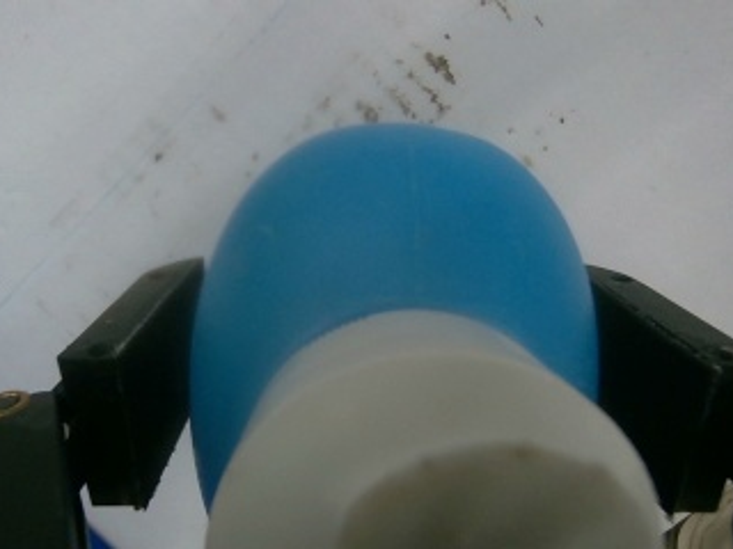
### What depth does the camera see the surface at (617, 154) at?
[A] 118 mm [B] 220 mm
B

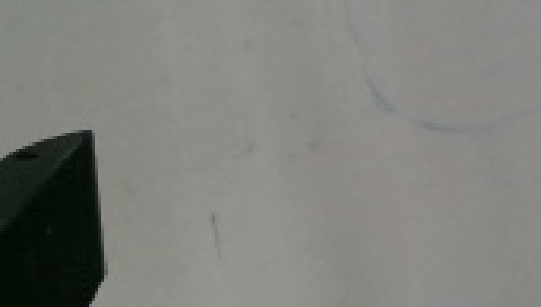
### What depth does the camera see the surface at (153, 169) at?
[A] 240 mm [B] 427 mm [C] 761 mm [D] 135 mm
A

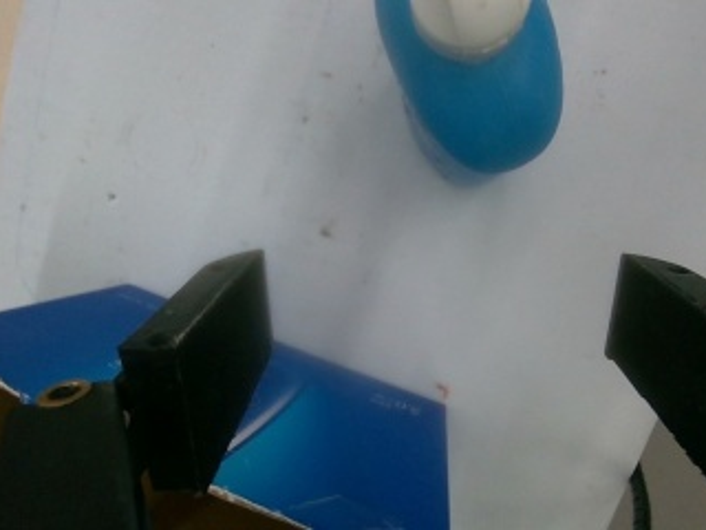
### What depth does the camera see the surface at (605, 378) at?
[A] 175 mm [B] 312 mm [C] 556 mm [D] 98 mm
B

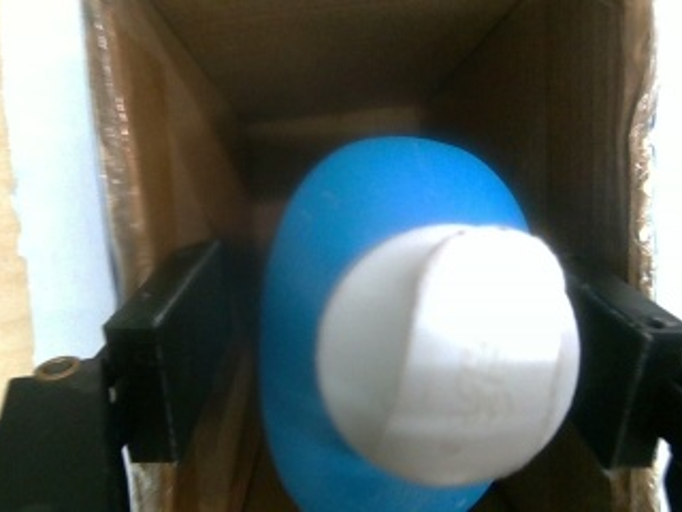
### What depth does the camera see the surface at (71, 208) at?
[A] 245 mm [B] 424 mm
A

